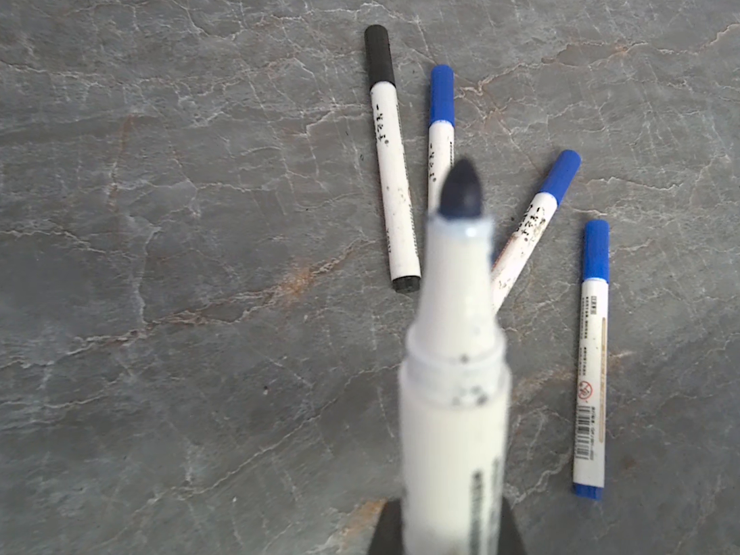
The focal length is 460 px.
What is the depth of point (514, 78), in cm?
28.4
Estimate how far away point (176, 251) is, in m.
0.198
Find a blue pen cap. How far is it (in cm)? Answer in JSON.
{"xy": [442, 76], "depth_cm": 25.3}
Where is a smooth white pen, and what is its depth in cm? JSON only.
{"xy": [401, 236], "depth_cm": 21.9}
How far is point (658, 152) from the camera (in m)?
0.306
